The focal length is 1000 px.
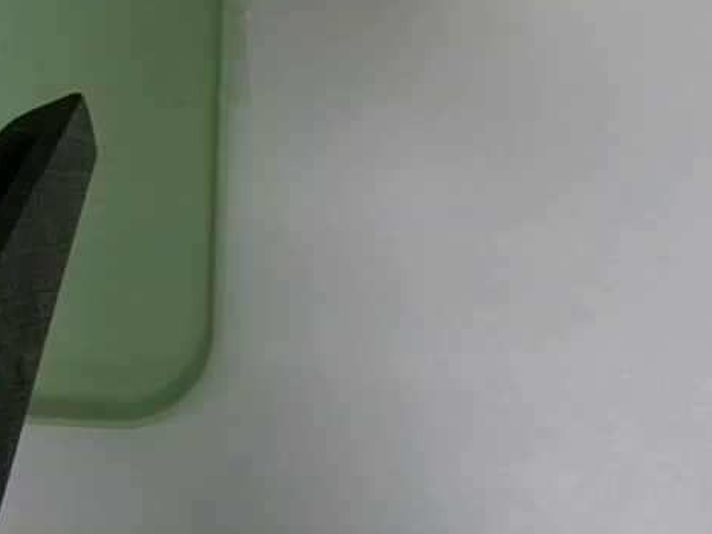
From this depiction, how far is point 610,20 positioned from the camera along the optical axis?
0.32 m

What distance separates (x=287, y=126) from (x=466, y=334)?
93 millimetres

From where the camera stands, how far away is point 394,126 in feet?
1.09

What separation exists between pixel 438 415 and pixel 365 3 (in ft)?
0.46

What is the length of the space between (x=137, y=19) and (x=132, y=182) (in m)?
0.06

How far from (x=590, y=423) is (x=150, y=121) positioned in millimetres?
180

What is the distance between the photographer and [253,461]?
34.7cm

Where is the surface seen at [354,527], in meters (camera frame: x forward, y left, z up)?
(0.347, 0.000, -0.088)

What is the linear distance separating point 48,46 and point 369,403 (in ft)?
0.54

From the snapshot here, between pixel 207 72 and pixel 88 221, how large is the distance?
65 mm

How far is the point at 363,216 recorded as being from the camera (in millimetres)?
336

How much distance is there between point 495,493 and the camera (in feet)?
1.12

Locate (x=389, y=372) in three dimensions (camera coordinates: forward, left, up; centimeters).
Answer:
(34.1, -1.2, -3.5)

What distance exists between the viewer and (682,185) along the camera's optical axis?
0.33 metres

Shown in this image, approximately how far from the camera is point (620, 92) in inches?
12.80

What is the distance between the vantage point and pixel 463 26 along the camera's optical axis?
327mm

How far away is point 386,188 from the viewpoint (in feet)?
1.10

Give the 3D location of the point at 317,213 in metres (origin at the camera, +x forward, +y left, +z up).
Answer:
(0.337, 0.013, 0.019)
